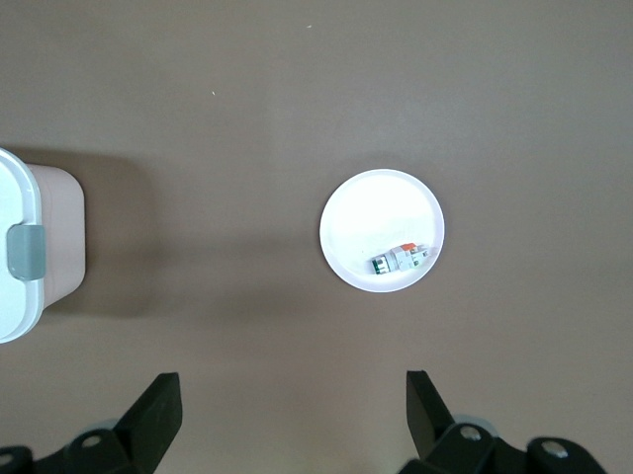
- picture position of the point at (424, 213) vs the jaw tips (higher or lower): Higher
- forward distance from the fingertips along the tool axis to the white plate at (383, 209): 421mm
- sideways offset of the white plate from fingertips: Right by 111mm
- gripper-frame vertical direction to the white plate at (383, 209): Up
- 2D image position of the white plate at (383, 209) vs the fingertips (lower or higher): Higher
